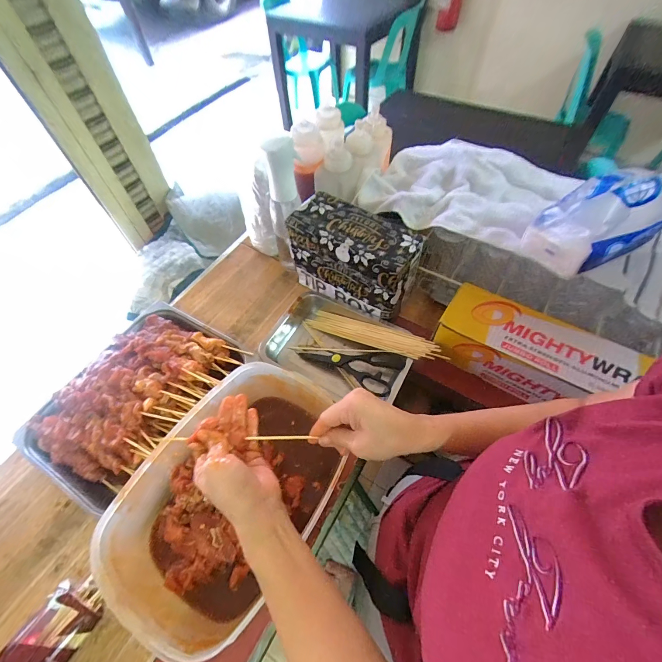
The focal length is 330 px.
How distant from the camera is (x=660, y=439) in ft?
0.66

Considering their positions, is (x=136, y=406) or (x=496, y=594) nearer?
(x=496, y=594)

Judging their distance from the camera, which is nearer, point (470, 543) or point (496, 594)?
point (496, 594)

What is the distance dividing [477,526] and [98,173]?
4.355 feet

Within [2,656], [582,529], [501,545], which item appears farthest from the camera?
[2,656]

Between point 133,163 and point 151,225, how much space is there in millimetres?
220

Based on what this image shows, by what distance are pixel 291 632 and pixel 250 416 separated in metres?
0.21

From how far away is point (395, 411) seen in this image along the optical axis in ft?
1.17

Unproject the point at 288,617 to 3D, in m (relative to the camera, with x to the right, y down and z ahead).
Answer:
(-0.037, 0.250, 0.286)

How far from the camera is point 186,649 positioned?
0.34 meters

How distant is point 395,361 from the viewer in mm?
584

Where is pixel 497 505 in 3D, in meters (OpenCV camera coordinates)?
(0.124, 0.129, 0.244)

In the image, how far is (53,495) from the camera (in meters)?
0.51

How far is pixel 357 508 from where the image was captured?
1189mm

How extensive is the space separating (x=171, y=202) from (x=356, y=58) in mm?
1862

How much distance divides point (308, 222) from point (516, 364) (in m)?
0.42

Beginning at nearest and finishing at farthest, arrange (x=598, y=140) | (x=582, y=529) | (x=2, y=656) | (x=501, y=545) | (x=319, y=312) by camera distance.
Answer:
(x=582, y=529) < (x=501, y=545) < (x=2, y=656) < (x=319, y=312) < (x=598, y=140)

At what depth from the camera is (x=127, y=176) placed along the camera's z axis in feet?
3.73

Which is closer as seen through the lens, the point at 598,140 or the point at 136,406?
the point at 136,406

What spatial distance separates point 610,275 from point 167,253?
46.99 inches

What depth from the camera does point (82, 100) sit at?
931 mm

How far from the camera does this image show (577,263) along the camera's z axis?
0.46 metres

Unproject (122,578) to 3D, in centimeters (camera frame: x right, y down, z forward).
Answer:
(-23.3, 27.8, 36.8)
